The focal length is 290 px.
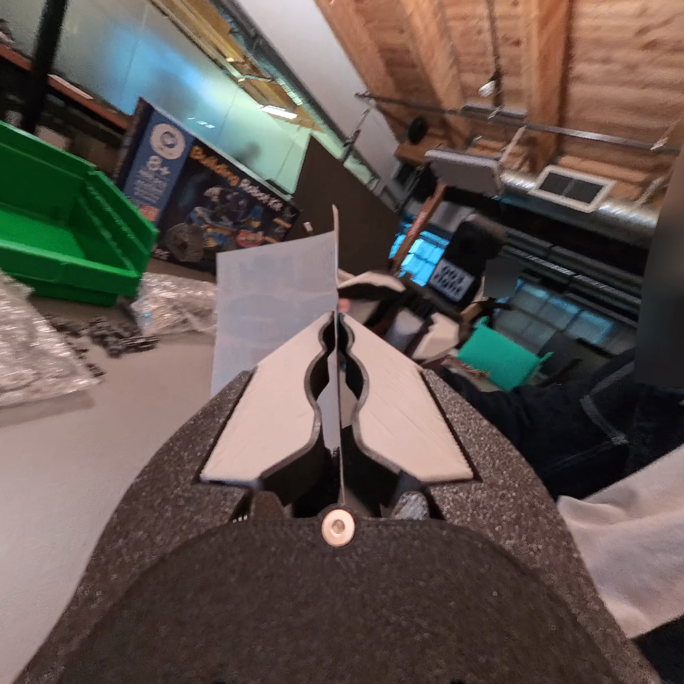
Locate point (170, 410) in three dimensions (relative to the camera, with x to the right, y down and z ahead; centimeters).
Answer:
(-14.5, 5.8, 24.4)

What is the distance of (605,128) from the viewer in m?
3.13

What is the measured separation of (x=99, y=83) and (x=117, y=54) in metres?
0.31

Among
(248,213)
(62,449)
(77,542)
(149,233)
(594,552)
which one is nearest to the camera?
(77,542)

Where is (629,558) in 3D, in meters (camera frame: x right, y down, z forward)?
(0.240, 0.181, 0.240)

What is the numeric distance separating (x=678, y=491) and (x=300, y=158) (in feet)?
16.45

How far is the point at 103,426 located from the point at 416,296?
0.889ft

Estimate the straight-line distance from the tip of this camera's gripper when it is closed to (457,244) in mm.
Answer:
188

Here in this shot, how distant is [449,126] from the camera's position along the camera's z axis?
4.08 metres

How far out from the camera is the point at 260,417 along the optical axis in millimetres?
78

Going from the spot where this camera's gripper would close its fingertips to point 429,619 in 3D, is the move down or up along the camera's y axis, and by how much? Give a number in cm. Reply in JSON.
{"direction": "down", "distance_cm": 5.4}

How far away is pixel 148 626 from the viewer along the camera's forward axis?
0.04 meters

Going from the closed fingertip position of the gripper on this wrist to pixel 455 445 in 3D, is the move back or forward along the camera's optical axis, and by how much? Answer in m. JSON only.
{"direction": "back", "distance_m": 0.082}

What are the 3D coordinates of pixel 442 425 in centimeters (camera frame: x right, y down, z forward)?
(2.7, 2.2, 7.6)

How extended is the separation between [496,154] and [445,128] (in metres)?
0.85

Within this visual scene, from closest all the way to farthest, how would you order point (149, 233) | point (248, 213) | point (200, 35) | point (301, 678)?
point (301, 678) < point (149, 233) < point (248, 213) < point (200, 35)

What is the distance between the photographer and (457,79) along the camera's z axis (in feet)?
11.71

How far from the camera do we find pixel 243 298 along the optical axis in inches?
6.36

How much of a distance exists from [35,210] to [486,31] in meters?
4.27

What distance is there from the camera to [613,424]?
13.20 inches

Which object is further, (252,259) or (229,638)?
(252,259)

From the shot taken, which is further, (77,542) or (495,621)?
(77,542)

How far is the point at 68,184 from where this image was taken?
43.3cm

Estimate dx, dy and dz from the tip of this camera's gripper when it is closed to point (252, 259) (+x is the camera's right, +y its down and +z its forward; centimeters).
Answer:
(-4.9, -3.1, 0.4)

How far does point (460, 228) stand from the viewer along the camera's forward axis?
0.27 metres

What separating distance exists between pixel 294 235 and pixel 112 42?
3.69 meters

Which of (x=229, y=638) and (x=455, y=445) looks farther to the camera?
(x=455, y=445)
